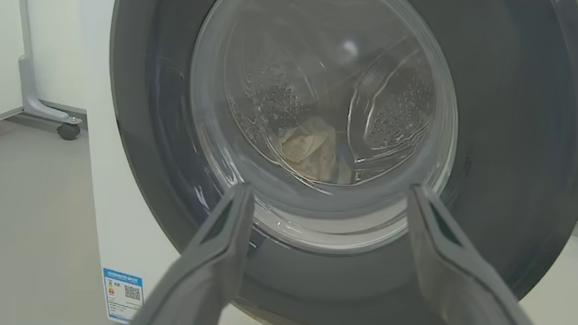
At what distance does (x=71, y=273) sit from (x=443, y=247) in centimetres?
91.7

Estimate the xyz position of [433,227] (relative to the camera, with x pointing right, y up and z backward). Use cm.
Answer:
(3.3, -1.5, -8.8)

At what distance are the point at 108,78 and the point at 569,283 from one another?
1107 millimetres

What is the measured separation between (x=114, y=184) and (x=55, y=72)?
962mm

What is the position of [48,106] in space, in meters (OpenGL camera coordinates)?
(-0.793, 0.188, -1.397)

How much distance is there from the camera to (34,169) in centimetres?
119.1

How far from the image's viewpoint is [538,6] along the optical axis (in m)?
0.237

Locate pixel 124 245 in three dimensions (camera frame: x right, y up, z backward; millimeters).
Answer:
(-237, -120, -621)

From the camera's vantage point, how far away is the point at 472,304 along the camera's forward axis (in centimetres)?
7.1

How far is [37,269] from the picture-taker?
0.848 m

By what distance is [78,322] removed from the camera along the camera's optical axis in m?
0.747

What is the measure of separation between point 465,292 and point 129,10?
435mm

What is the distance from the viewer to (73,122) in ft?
4.547

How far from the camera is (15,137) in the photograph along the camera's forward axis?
1.351 meters

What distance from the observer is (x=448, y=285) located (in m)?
0.080

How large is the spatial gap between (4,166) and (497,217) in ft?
4.242

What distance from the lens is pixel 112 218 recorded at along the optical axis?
23.76 inches

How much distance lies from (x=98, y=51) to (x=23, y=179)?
32.64 inches
